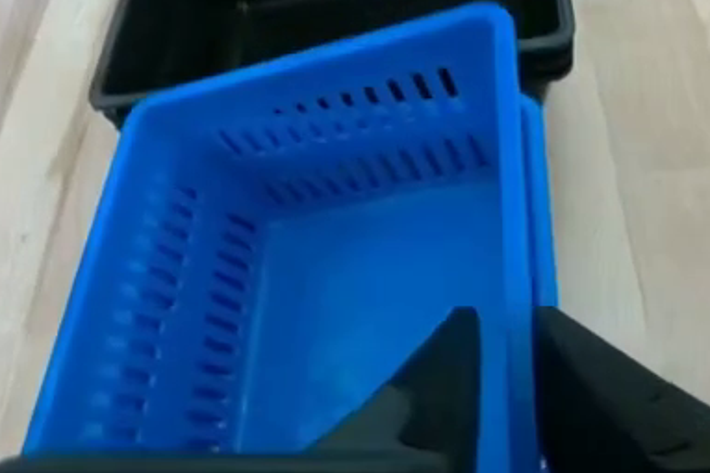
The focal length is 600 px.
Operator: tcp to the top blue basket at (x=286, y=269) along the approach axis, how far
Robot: 3.2 in in the pointing direction.
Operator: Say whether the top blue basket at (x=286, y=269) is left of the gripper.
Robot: yes
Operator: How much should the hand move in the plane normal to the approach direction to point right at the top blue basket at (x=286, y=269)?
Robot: Move the gripper 2.5 in to the left and 1.0 in down.
